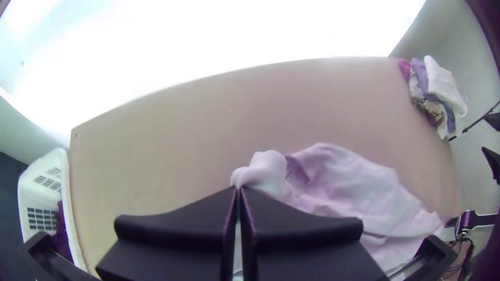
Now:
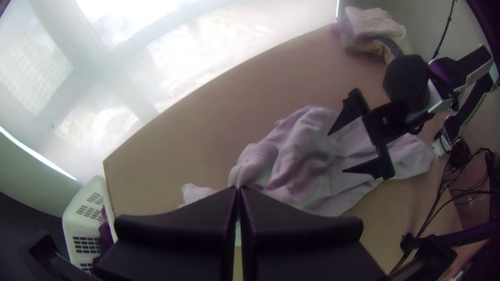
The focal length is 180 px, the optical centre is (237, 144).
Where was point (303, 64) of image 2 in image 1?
[376, 96]
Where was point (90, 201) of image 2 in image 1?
[49, 174]
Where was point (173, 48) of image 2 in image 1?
out of view
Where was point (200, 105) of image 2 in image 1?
[240, 97]
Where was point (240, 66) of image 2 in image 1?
[305, 61]
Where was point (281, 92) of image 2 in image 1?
[352, 126]
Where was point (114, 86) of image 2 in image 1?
[117, 22]
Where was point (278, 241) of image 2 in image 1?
on the gripper
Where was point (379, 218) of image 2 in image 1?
out of view
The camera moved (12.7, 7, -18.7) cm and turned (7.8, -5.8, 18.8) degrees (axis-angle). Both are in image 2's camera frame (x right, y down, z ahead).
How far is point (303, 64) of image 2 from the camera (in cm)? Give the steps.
Match in image 1: (376, 96)
Lens distortion: too large to triangulate
Depth by eye: about 52.8 cm
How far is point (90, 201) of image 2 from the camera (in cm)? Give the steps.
Match in image 1: (49, 174)
Lens distortion: too large to triangulate
Depth by eye: about 50.9 cm
